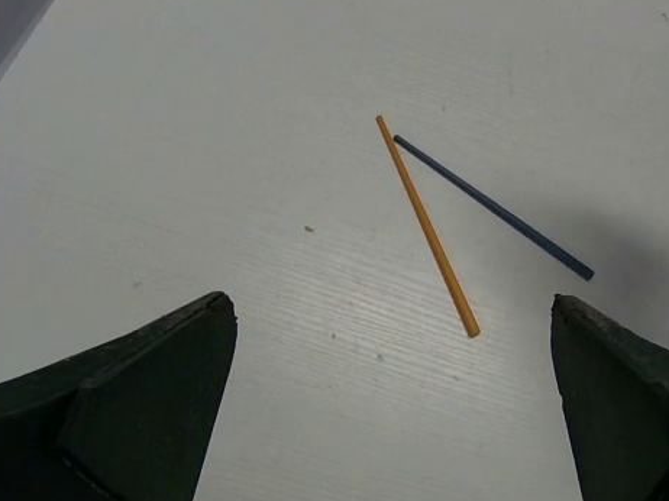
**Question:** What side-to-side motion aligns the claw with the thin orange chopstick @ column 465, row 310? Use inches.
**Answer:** 1.7 inches right to line up with the thin orange chopstick @ column 465, row 310.

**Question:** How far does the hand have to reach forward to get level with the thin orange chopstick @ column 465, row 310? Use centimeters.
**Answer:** Roughly 13.8 centimeters.

